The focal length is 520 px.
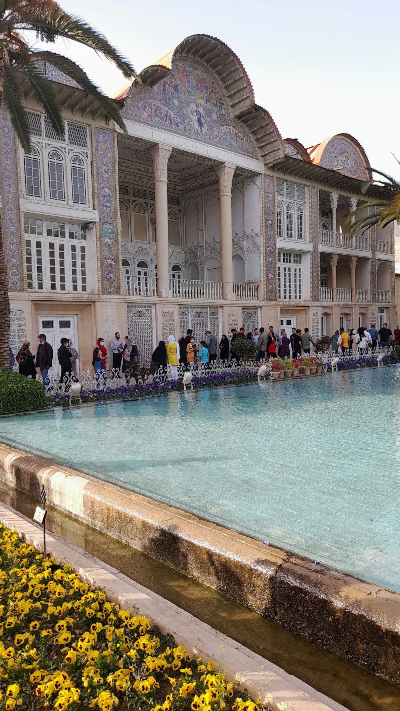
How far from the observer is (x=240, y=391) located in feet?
41.9

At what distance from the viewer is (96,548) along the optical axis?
166 inches

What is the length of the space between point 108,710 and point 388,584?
1.77m

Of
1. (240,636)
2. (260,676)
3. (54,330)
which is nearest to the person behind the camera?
(260,676)

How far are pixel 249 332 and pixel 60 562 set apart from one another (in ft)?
54.0

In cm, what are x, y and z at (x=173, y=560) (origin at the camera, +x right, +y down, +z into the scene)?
(-19, 147, 370)

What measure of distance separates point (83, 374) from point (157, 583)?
11336 mm

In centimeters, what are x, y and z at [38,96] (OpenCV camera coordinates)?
(-321, -516, 1027)

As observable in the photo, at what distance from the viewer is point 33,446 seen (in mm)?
6895

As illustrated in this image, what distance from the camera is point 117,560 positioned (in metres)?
3.94

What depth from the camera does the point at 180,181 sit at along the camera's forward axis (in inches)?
876

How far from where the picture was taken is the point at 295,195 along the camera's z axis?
22.4 metres

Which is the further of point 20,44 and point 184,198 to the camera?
point 184,198

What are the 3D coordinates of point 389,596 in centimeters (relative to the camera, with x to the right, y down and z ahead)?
(94, 120, 257)

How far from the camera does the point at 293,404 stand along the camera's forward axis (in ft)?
33.4

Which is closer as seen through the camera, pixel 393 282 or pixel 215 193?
pixel 215 193

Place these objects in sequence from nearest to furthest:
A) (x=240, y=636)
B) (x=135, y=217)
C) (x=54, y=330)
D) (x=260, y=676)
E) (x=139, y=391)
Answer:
(x=260, y=676), (x=240, y=636), (x=139, y=391), (x=54, y=330), (x=135, y=217)

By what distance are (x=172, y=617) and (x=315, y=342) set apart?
18754 millimetres

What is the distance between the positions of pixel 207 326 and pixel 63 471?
564 inches

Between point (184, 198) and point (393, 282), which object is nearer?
point (184, 198)

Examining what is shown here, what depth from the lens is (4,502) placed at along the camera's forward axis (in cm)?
545

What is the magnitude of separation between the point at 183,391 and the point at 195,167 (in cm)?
1135

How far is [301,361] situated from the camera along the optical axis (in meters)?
16.1
